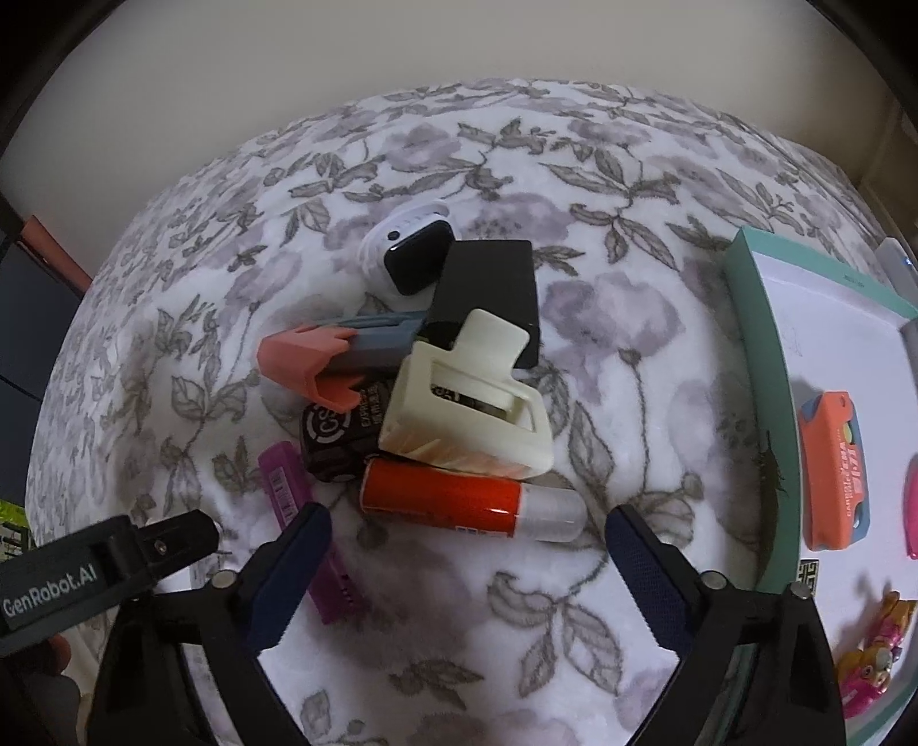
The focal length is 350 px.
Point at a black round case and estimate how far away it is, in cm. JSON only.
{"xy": [336, 436], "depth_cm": 11.9}
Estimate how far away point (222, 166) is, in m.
0.333
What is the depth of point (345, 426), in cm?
11.9
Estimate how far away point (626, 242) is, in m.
0.161
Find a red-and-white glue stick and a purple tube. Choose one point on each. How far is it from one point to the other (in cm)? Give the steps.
Red-and-white glue stick: at (471, 505), depth ≈ 10.7 cm
Purple tube: at (287, 488), depth ≈ 13.0 cm
Difference across the image ≈ 7.6 cm
Depth difference = 13.0 − 10.7 = 2.3 cm
Distance = √(difference across the image² + depth difference²) = √(7.6² + 2.3²) = 7.9 cm
